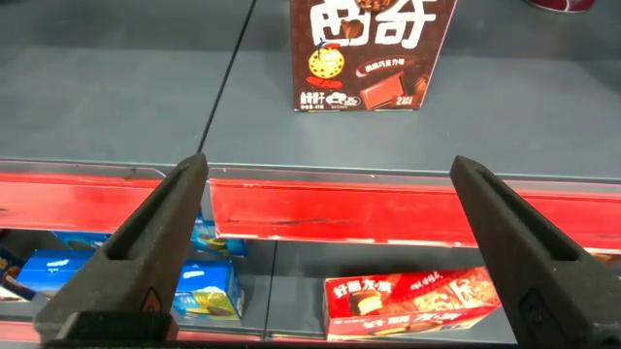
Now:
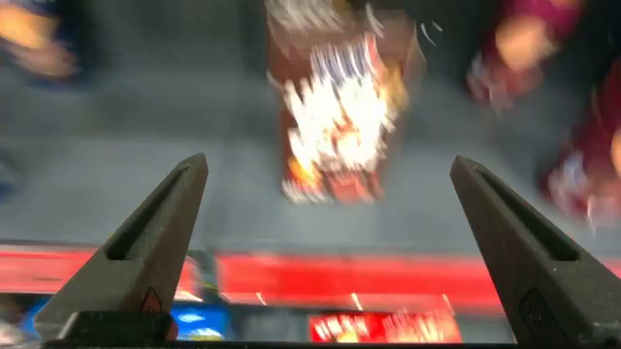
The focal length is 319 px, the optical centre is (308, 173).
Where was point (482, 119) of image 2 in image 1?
[548, 26]
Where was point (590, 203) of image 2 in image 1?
out of view
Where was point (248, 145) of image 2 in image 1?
[253, 58]
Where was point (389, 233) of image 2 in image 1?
[437, 151]
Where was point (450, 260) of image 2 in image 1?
[523, 182]
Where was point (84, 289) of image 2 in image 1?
on the gripper
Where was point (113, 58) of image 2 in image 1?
out of view
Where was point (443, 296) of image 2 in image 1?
hidden
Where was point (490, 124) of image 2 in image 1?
[559, 31]
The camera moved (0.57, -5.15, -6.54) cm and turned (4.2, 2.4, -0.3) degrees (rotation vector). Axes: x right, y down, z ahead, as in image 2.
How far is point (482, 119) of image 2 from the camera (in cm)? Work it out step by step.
In image 1: (548, 26)
Lens distortion: small
Without the rotation = (548, 26) rotated by (-4.2, -2.4, 0.3) degrees = (522, 58)
Shift in y = 58 - 119 = -61 px
Pixels from centre = 58 - 173 = -115 px
Depth = (focal length × move down - pixels from centre × move ahead) / shift = (319 × (-5.15) - (-115) × (-6.54)) / (-61) = (-1642.85 - 752.1) / (-61) = -2394.95 / (-61) = 39.3 cm
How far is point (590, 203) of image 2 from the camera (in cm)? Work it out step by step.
In image 1: out of view, so can't triangulate
Estimated depth ≈ 26.9 cm
